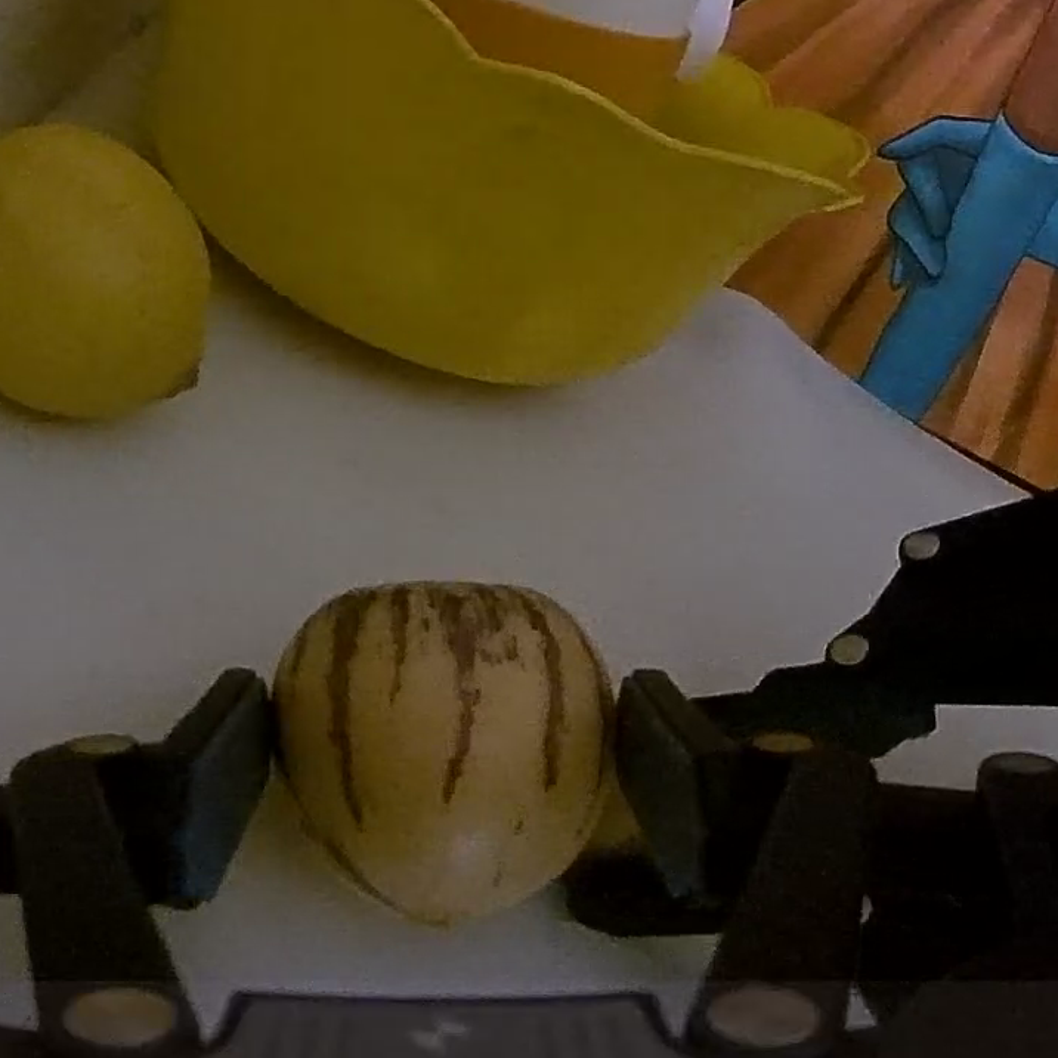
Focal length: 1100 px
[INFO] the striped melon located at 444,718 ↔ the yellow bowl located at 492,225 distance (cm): 12.4
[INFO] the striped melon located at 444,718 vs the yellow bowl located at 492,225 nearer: striped melon
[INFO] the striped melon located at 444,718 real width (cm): 4.6
